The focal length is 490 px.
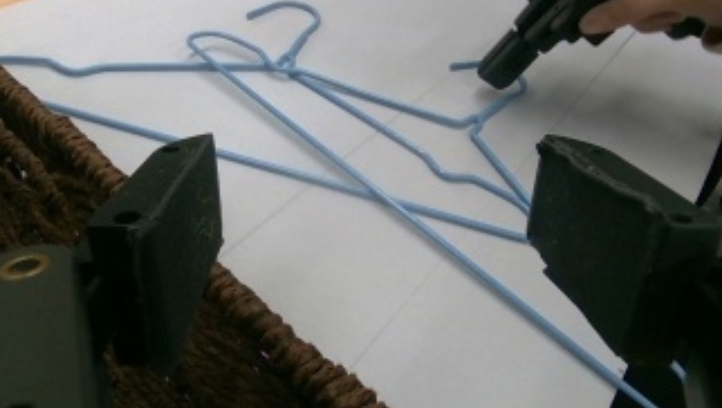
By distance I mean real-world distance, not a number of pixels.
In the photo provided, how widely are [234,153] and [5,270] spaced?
0.789ft

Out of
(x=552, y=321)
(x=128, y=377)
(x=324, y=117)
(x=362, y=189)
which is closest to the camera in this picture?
(x=128, y=377)

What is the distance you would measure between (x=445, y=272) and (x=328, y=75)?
7.35 inches

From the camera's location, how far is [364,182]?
1.014 ft

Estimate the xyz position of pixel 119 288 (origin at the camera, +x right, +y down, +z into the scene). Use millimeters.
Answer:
(-39, 14, 77)

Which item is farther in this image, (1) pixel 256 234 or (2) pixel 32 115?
(1) pixel 256 234

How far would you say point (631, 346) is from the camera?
85 millimetres

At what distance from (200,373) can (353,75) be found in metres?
0.28

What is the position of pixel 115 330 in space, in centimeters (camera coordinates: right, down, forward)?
(-4.1, 2.1, 8.0)

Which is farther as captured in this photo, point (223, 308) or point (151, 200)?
point (223, 308)

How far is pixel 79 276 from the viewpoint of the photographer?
0.07m

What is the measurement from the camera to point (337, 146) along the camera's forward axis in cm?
32.9

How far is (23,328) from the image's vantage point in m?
0.06

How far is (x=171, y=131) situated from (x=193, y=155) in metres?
0.24

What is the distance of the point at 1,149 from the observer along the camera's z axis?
0.21 m

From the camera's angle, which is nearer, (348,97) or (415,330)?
(415,330)

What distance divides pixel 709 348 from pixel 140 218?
0.09 meters

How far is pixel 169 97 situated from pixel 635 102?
373 millimetres

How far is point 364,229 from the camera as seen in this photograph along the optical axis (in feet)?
0.94

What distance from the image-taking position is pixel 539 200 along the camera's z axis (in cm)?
11.3

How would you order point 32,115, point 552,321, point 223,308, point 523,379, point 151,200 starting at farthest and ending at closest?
point 552,321, point 523,379, point 32,115, point 223,308, point 151,200

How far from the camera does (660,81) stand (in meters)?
0.44

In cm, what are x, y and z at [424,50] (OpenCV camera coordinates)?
(5.4, -13.2, 42.1)
